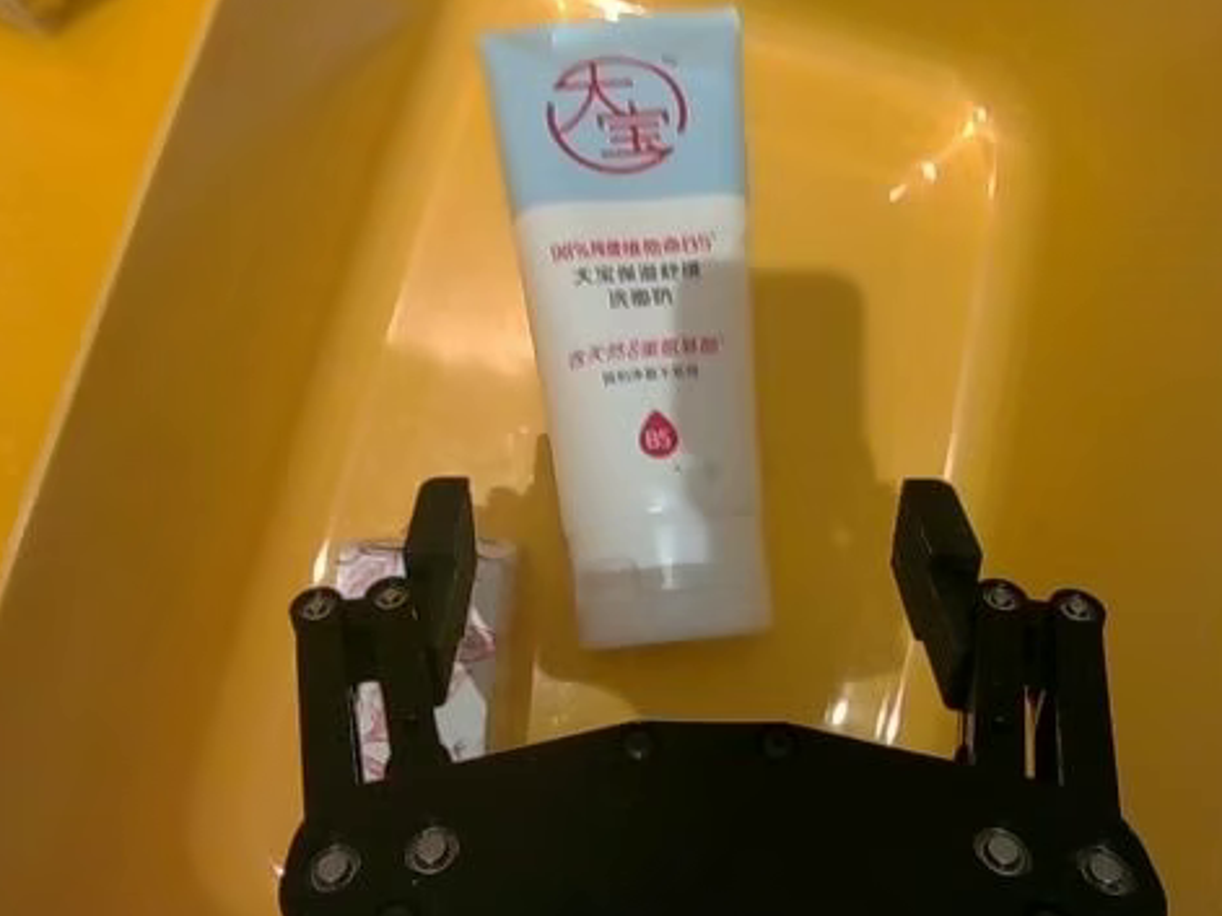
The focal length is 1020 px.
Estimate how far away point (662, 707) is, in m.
0.28
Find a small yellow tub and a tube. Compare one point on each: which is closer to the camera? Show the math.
Small yellow tub: pixel (1049, 11), depth ≈ 26.6 cm
Tube: pixel (616, 115), depth ≈ 21.8 cm
Depths: 21.8 < 26.6
Closer: tube
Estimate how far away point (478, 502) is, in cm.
28.3
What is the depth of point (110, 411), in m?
0.18
